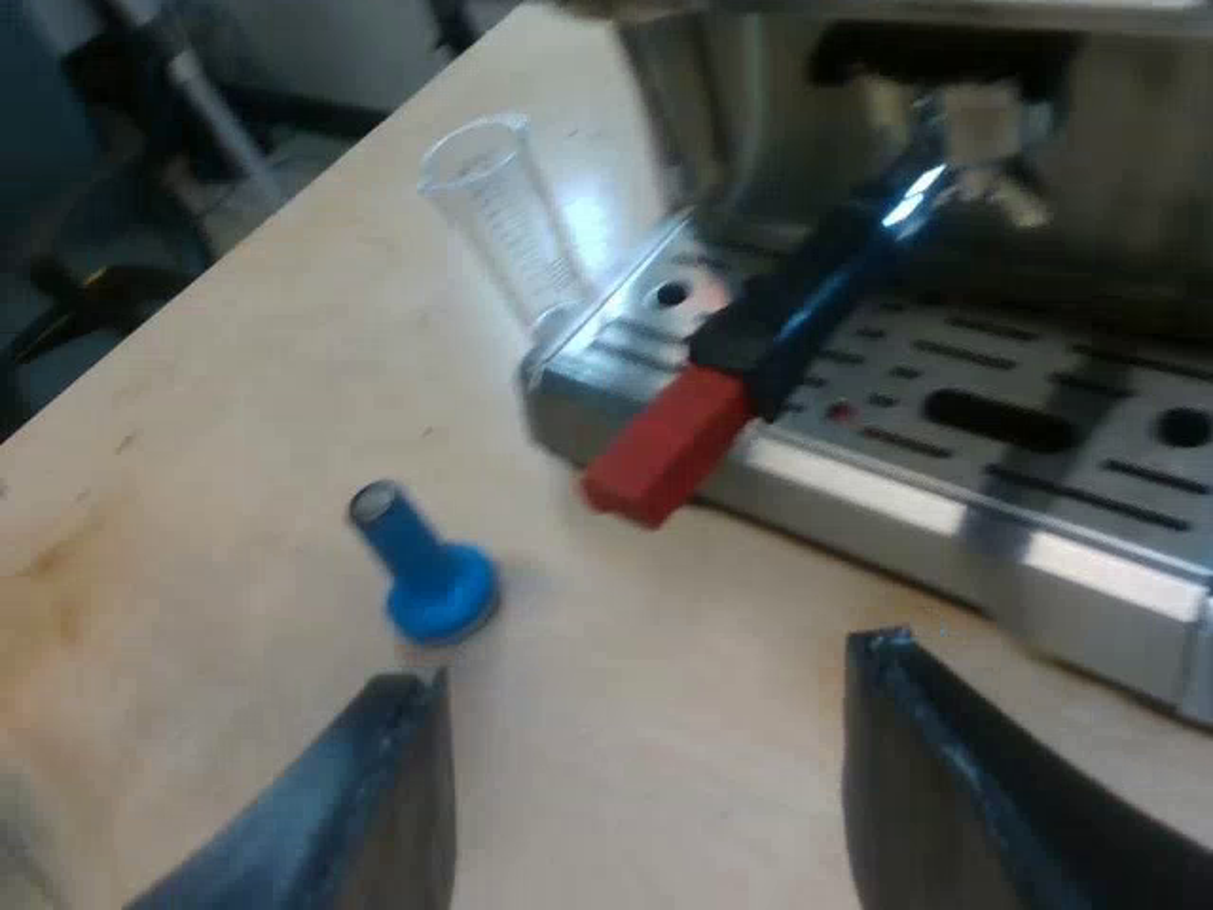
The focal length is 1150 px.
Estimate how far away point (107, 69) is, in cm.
259.2
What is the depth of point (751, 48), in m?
0.463
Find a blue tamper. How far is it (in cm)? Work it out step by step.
Pixel: (433, 579)
Opposite edges: (400, 487), (461, 638)
Size in pixels = √((461 − 400)² + (638 − 487)²) = 163 px
Actual size ≈ 7.2 cm
Distance from the camera = focal length × actual size / size in pixels = 1150 × 7.2 / 163 = 50.8 cm
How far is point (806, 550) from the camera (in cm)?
46.6
